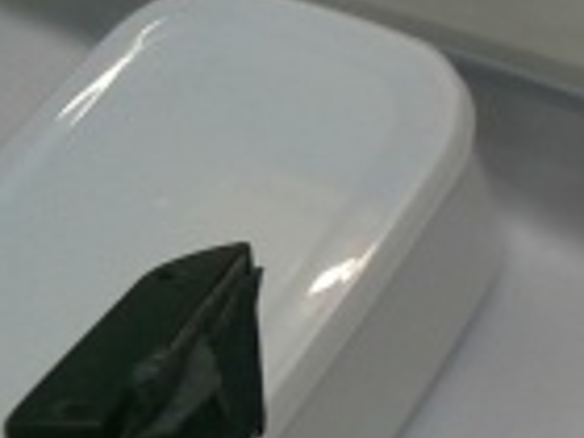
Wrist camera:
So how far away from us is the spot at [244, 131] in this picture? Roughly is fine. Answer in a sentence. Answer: It's roughly 218 mm from the lens.
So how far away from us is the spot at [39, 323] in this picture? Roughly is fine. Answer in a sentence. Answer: It's roughly 209 mm from the lens.
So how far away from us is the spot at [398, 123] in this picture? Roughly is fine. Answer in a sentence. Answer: It's roughly 200 mm from the lens.
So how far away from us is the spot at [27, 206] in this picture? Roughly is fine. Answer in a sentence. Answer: It's roughly 231 mm from the lens.
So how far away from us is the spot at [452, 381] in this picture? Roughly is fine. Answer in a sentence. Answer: It's roughly 231 mm from the lens.
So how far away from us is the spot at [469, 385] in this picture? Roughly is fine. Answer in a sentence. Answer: It's roughly 228 mm from the lens.
